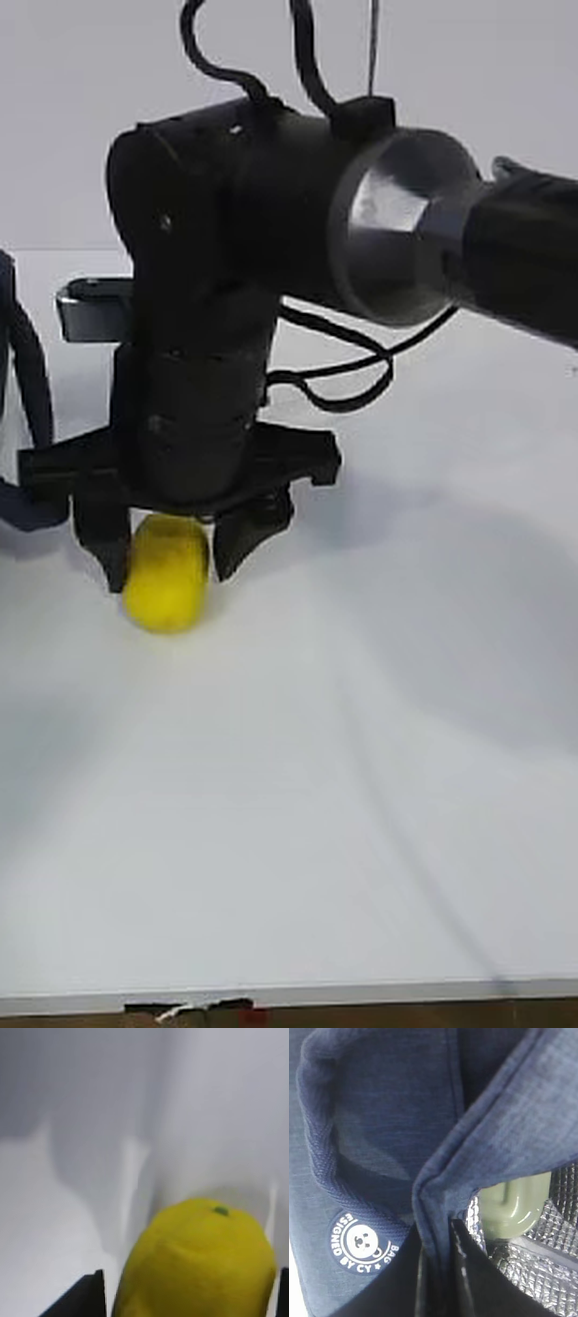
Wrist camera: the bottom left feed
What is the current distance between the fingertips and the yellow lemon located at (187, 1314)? Close to 1.5cm.
